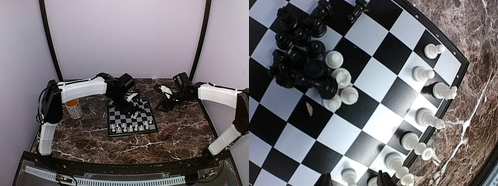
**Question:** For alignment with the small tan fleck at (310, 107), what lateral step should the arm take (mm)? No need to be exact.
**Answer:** left: 40

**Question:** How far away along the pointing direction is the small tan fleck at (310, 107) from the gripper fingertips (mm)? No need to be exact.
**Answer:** 67

